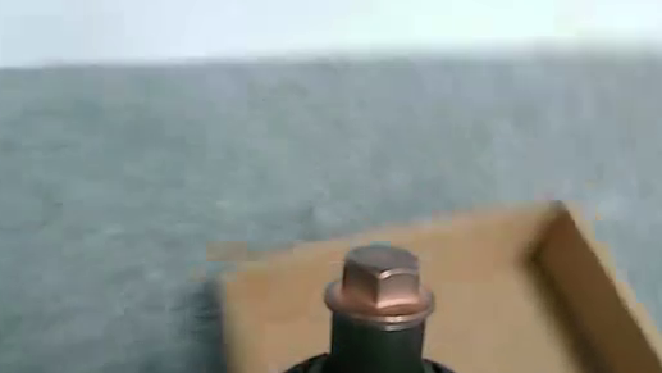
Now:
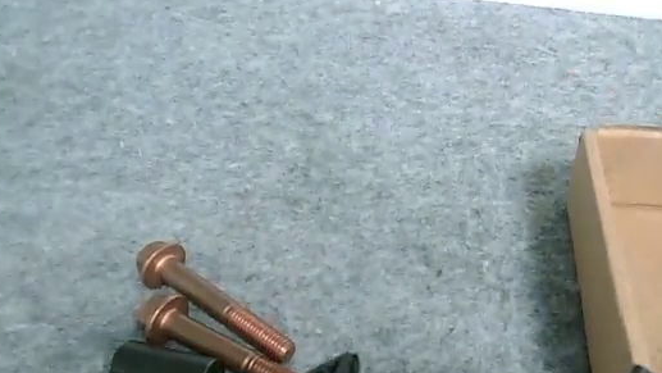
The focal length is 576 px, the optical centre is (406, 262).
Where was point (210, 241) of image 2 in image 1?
out of view
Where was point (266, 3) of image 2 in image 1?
out of view
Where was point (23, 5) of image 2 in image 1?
out of view
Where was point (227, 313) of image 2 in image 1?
out of view
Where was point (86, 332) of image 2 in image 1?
out of view
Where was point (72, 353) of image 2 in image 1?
out of view
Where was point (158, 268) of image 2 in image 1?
out of view
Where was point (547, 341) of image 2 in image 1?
out of view
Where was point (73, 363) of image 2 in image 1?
out of view
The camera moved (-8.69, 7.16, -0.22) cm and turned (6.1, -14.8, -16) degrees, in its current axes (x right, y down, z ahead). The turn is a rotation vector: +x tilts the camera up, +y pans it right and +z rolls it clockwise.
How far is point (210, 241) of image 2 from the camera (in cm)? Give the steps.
Same point in image 1: out of view, so can't triangulate
Depth ≈ 24.6 cm
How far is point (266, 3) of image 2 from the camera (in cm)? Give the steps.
Same point in image 1: out of view, so can't triangulate
Depth ≈ 38.9 cm
